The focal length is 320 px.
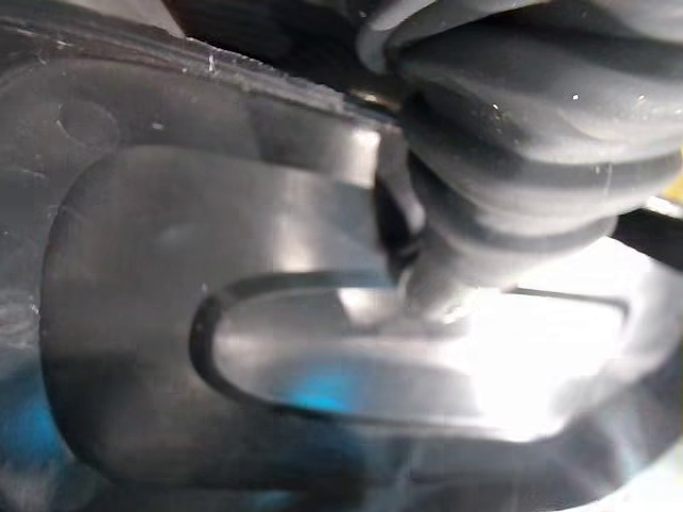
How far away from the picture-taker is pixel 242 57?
106 mm

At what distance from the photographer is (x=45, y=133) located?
0.365 feet

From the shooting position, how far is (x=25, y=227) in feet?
0.39

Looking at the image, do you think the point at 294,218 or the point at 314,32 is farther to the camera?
the point at 294,218

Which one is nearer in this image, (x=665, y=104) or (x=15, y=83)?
(x=665, y=104)

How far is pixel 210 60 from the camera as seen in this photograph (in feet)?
0.34

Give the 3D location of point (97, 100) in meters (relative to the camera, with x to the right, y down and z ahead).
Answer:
(-0.089, -0.058, 0.113)

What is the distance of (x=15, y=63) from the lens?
0.10 m

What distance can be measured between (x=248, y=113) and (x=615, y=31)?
0.11 meters

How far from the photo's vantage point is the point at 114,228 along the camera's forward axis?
132 millimetres

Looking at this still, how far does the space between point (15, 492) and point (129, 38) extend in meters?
0.17

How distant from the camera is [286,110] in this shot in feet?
0.39

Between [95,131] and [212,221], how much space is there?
0.05 meters

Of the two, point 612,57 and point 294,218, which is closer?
point 612,57

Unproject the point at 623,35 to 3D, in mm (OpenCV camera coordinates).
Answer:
(35, -30, 41)

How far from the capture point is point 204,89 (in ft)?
0.38

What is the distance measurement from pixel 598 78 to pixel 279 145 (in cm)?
10.7

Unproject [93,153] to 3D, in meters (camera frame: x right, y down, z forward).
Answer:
(-0.096, -0.042, 0.120)

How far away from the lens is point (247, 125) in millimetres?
122

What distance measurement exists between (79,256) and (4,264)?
0.02 meters
